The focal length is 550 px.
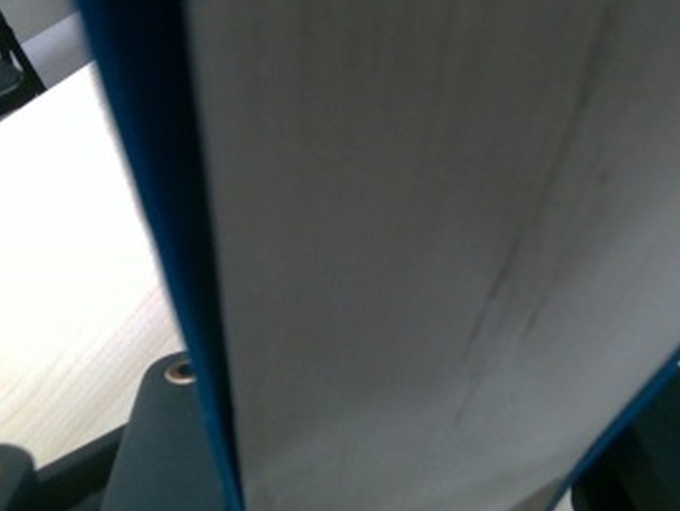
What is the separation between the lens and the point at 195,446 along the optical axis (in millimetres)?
64

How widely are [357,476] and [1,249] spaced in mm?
363

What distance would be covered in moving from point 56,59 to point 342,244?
2.013 meters

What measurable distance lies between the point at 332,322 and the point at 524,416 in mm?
28

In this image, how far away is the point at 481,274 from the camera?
4.7cm

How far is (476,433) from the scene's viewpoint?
62 millimetres

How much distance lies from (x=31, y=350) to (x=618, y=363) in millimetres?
311

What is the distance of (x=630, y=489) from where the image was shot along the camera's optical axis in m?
0.064

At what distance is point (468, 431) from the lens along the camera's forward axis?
0.062 meters

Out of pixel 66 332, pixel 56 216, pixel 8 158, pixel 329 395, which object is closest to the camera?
pixel 329 395

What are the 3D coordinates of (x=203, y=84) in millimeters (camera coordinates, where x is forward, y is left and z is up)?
(34, 9, 11)

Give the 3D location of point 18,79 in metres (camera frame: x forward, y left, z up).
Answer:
(1.055, 0.630, 0.345)

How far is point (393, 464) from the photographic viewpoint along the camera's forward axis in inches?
2.52

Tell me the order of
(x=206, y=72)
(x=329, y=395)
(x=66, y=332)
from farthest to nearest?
(x=66, y=332) → (x=329, y=395) → (x=206, y=72)

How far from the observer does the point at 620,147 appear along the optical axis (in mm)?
41

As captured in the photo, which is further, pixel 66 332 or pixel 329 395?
pixel 66 332

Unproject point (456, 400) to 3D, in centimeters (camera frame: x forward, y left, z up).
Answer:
(5.8, -1.2, -1.5)

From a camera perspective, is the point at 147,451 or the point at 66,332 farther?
the point at 66,332

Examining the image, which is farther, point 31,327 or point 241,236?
point 31,327

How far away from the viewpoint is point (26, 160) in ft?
1.363

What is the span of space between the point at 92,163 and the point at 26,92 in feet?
2.721

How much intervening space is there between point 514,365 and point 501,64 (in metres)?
0.031

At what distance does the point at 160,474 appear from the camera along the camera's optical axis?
6.0cm
